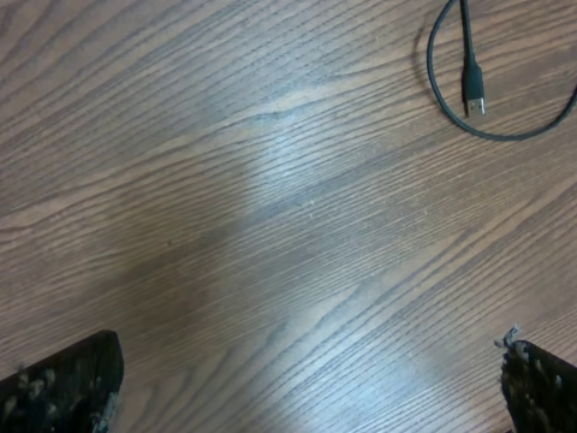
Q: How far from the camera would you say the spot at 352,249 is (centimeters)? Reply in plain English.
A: The spot at 352,249 appears at a camera distance of 32.0 centimeters.
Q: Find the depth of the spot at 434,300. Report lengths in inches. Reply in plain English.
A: From the viewpoint of this photo, the spot at 434,300 is 13.1 inches away.
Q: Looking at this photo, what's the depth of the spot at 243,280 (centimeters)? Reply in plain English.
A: Along the camera's viewing axis, the spot at 243,280 is 31.3 centimeters out.
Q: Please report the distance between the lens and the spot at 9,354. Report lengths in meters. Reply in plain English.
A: The spot at 9,354 has a depth from the camera of 0.300 meters.
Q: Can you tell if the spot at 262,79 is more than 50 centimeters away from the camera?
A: no
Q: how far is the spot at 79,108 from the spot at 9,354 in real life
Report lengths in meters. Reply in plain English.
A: A string stretched from the spot at 9,354 to the spot at 79,108 would measure 0.186 meters.
